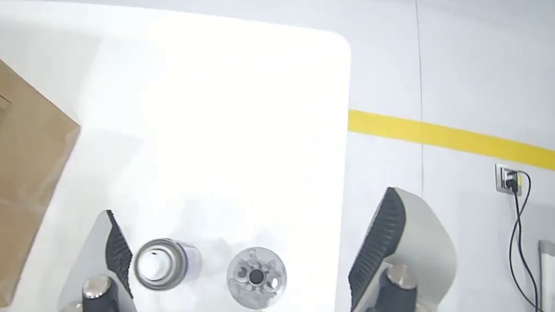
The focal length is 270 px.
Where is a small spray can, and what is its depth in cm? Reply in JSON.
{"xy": [163, 264], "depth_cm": 20.2}
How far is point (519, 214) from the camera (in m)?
0.95
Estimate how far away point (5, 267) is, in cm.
27.3
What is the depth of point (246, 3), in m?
1.22
